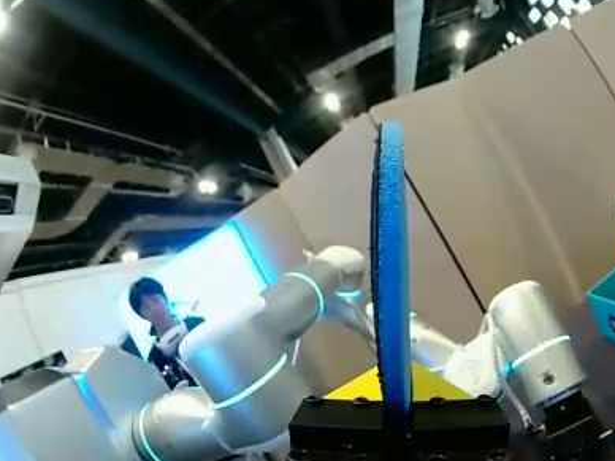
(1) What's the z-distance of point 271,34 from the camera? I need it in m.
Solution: 4.20m
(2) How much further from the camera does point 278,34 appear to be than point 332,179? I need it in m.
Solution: 2.34m
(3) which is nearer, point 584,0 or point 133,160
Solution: point 584,0
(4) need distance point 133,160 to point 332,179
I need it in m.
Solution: 4.54m
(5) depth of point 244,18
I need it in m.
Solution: 3.70m
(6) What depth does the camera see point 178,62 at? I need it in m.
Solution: 3.86m
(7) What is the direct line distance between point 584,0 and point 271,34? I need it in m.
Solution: 4.59m
